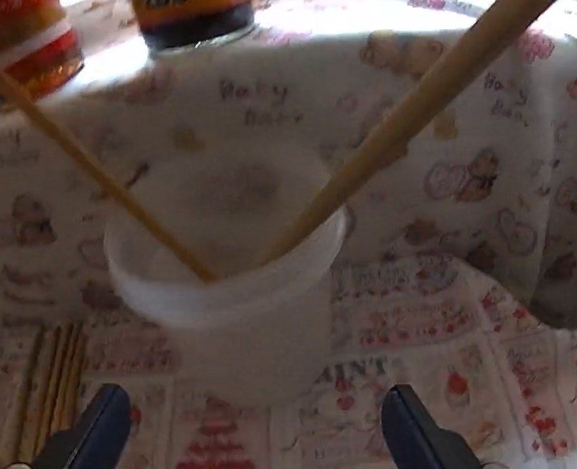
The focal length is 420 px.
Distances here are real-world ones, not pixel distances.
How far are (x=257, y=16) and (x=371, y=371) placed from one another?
198 mm

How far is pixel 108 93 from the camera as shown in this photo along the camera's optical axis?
0.563ft

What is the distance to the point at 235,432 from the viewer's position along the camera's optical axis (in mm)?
190

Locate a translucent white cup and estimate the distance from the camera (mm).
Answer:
[234, 298], 130 mm

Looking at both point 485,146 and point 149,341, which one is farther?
point 149,341

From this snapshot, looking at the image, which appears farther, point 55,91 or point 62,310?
point 62,310

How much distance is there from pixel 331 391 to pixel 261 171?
11.7 cm

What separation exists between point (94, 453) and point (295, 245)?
8.6cm

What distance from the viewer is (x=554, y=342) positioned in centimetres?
18.6

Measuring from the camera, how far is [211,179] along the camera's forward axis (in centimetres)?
20.4

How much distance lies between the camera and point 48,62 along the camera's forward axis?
0.606 feet

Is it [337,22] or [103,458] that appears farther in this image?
[337,22]

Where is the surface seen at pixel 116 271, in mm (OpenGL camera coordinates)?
(-61, -12, -140)

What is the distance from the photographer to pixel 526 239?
0.758ft

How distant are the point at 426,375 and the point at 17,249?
25.0 cm

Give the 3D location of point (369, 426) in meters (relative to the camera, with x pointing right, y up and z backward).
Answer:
(0.041, -0.092, -0.183)

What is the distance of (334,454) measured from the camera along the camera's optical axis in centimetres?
17.4

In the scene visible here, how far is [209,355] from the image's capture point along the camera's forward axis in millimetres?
161
